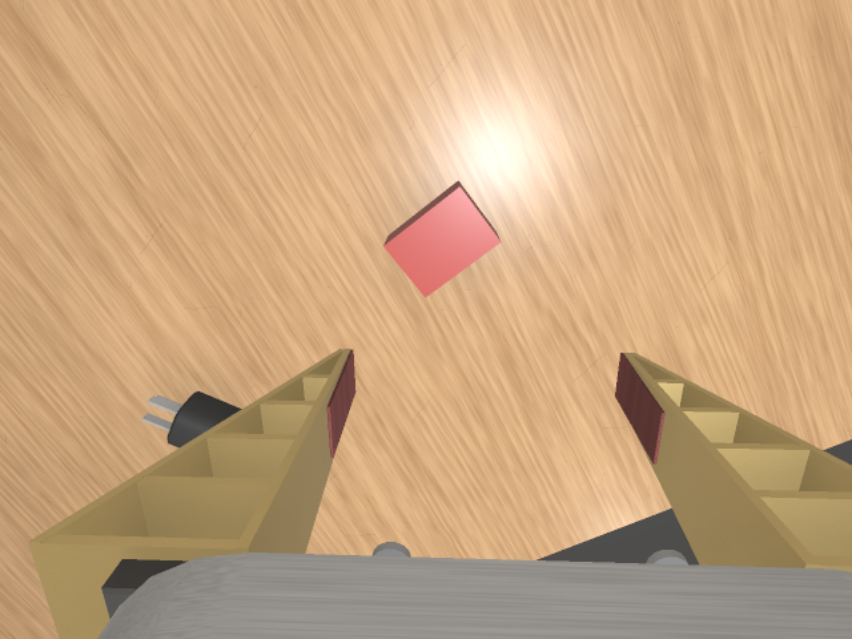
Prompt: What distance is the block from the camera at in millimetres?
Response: Approximately 276 mm.

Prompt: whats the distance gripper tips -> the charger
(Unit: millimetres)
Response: Approximately 219 mm.

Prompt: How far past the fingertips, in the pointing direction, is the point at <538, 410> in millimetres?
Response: Approximately 157 mm.

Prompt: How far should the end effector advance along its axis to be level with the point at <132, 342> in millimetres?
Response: Approximately 153 mm.

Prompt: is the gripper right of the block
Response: Yes.

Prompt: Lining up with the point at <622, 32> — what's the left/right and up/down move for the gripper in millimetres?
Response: 70 mm to the right, 103 mm up.

